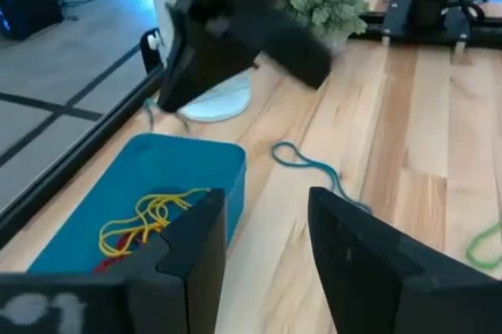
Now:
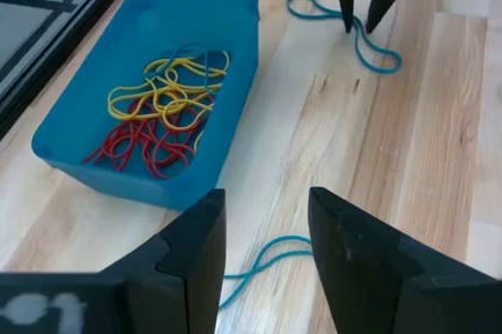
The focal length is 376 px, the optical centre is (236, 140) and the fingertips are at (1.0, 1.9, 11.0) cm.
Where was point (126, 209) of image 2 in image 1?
out of view
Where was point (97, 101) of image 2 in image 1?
[90, 231]
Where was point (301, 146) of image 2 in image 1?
[280, 292]
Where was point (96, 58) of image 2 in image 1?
[94, 195]
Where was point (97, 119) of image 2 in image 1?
[89, 248]
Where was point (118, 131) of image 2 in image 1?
[105, 264]
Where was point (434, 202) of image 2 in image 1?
out of view
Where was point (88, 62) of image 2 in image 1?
[87, 200]
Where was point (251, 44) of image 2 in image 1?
[238, 186]
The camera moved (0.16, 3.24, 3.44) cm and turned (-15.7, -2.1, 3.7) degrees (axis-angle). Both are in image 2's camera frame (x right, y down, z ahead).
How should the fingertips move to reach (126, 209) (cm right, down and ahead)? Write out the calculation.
In image 1: out of view, so can't triangulate
Depth: about 29.6 cm
Right of the camera = (x - centre x) * depth / focal length = (126 - 236) * 29.6 / 376 = -8.7 cm
Down from the camera = (y - centre y) * depth / focal length = (209 - 140) * 29.6 / 376 = 5.4 cm
Offset = (right, down, depth) - fingertips = (-8.7, 5.4, 29.6) - (1.0, 1.9, 11.0) = (-9.7, 3.5, 18.6) cm
Is that point where the fingertips would close? no
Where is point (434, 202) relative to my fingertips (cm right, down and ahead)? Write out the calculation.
In image 1: out of view, so can't triangulate
Depth: about 25.4 cm
Right of the camera: about 13.5 cm
Down from the camera: about 4.3 cm
Offset = (right, down, depth) - fingertips = (13.5, 4.3, 25.4) - (1.0, 1.9, 11.0) = (12.5, 2.4, 14.4) cm
Is that point where the fingertips would close? no
